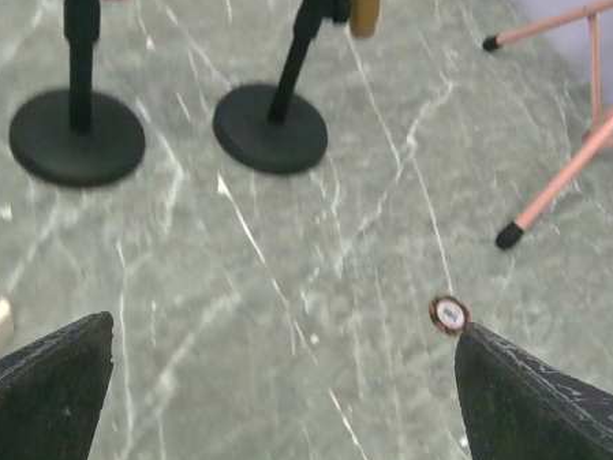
the poker chip left/right of gripper - right
the poker chip ahead of fingertips along the gripper's pointing direction - 9 inches
